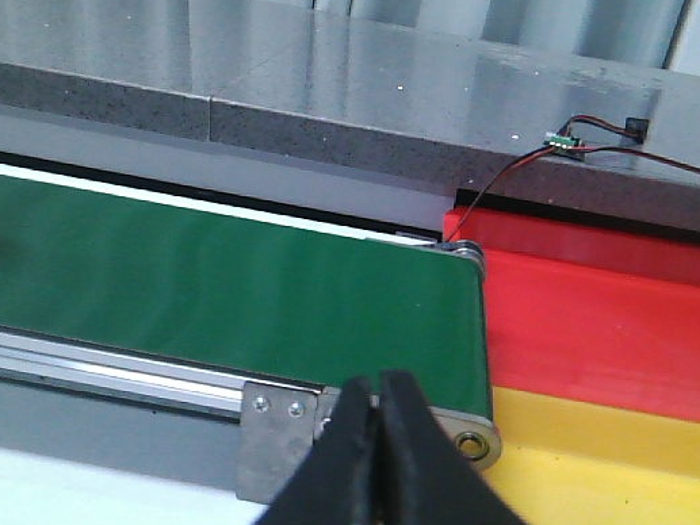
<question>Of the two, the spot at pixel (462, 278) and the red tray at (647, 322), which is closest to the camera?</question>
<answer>The spot at pixel (462, 278)</answer>
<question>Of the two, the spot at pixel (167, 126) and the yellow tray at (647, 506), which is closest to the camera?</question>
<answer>The yellow tray at (647, 506)</answer>
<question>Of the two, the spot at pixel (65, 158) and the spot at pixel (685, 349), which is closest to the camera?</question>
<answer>The spot at pixel (685, 349)</answer>
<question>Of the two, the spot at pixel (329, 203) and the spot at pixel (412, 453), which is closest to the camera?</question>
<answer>The spot at pixel (412, 453)</answer>
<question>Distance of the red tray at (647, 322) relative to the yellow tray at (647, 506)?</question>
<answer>201 mm</answer>
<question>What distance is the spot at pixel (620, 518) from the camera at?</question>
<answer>337 mm</answer>
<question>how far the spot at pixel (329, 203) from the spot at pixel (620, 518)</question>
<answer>360 mm</answer>
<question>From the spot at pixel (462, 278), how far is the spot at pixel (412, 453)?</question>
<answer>318 mm</answer>
